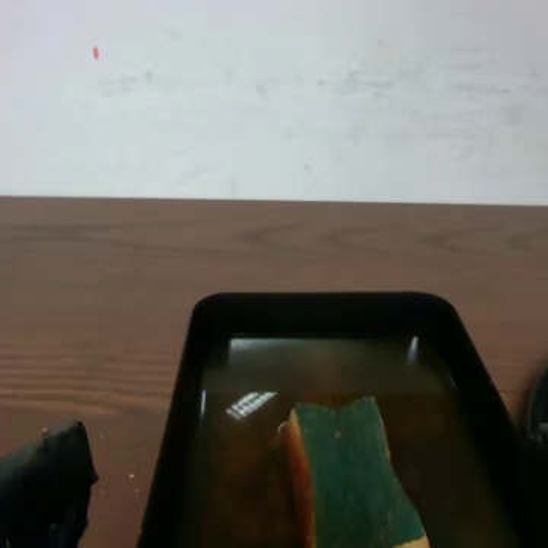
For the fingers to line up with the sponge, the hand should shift 0.9 inches to the right.
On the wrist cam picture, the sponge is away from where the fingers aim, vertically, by 5.0 inches down.
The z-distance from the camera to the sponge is 9.0 inches.
